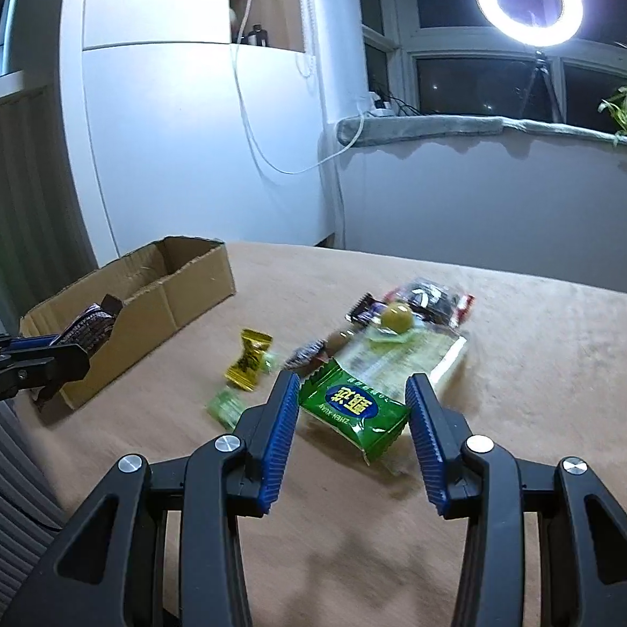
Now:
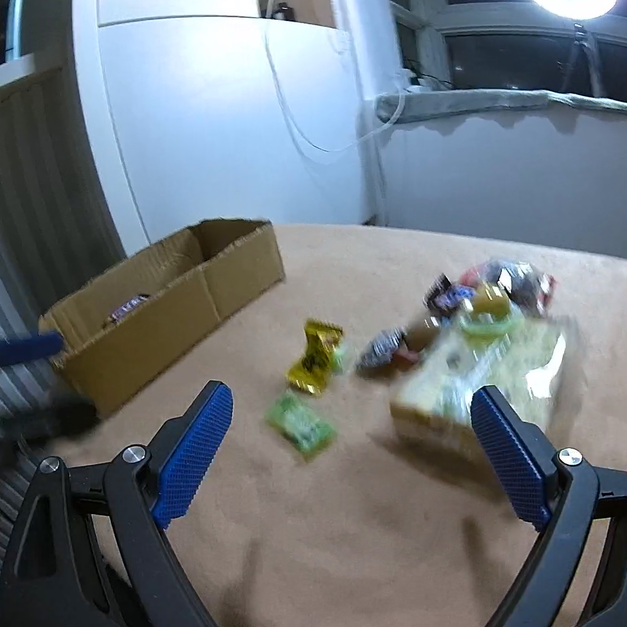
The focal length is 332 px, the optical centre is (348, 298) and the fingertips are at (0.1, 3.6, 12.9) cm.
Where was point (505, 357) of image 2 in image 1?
[394, 362]
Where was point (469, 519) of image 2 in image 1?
[360, 496]
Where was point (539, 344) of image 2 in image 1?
[429, 352]
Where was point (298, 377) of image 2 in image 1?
[235, 376]
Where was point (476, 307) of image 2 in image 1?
[383, 320]
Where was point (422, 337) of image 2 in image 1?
[336, 344]
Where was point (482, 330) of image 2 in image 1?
[383, 339]
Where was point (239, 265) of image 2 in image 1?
[194, 280]
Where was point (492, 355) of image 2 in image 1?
[384, 361]
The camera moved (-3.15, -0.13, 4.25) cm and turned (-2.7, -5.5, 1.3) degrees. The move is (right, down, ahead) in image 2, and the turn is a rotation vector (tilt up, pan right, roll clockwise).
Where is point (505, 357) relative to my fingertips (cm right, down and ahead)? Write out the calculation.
In image 1: (394, 362)
Lens distortion: too large to triangulate
Depth by eye ≈ 16.0 cm
Right of the camera ≈ 8.3 cm
Down from the camera ≈ 3.1 cm
Offset = (right, down, depth) − fingertips = (8.3, 3.1, 16.0) − (0.1, 3.6, 12.9) = (8.2, -0.5, 3.1) cm
Between the fingers? no
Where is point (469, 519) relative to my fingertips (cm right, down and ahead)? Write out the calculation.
In image 1: (360, 496)
Lens distortion: too large to triangulate
Depth by eye ≈ 12.1 cm
Right of the camera ≈ 5.6 cm
Down from the camera ≈ 10.2 cm
Offset = (right, down, depth) − fingertips = (5.6, 10.2, 12.1) − (0.1, 3.6, 12.9) = (5.5, 6.6, -0.8) cm
Between the fingers? no
